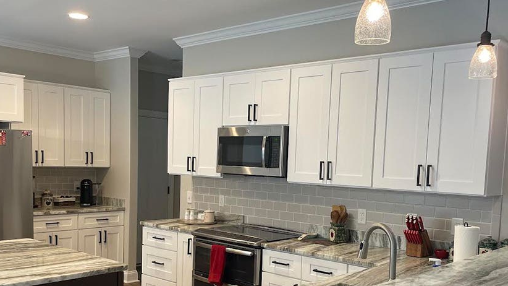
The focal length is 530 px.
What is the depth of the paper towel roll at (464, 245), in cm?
310.4
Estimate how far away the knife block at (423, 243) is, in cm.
365.8
